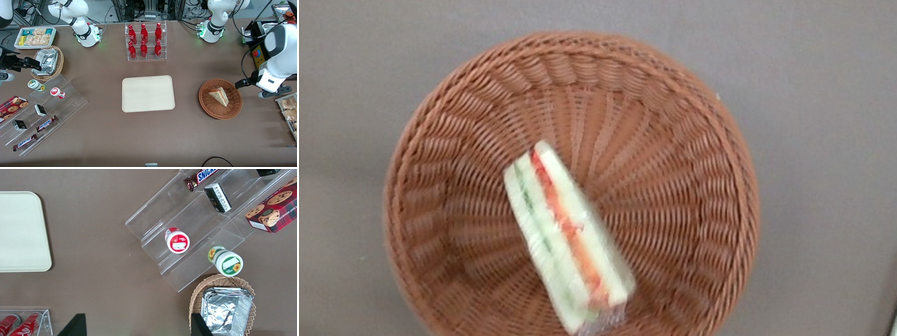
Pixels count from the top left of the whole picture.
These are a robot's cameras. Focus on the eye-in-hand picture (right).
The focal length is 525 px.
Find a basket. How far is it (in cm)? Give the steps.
Pixel: (459, 320)
Endpoints: (384, 214), (759, 214)
Size in the image = 759 − 384 = 375 px
True size ≈ 29.1 cm
Distance = focal length × true size / size in the image = 525 × 29.1 / 375 = 40.7 cm
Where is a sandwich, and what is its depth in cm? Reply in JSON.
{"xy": [566, 242], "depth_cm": 36.5}
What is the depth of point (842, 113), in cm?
44.6
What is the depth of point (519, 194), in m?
0.400
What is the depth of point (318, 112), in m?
0.446
